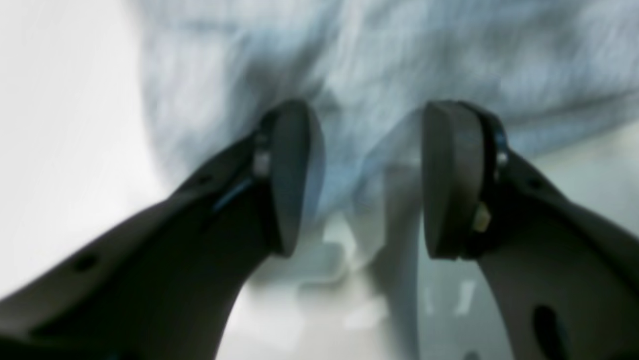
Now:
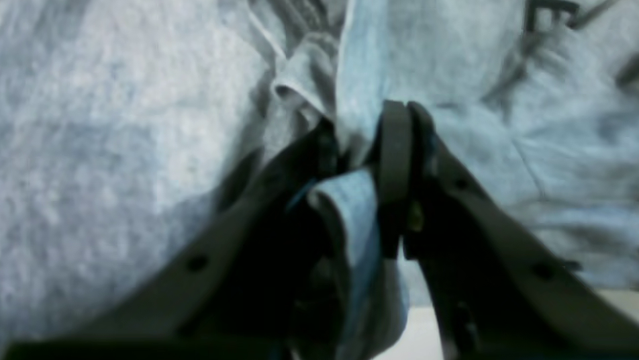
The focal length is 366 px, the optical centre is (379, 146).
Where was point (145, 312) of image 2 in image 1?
on the gripper
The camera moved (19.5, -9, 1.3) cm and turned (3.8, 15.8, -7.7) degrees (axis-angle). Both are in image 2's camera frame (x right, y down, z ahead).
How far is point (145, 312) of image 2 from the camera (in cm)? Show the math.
Same point in image 1: it moves with the camera, so can't triangulate
Depth by eye ≈ 5.3 cm
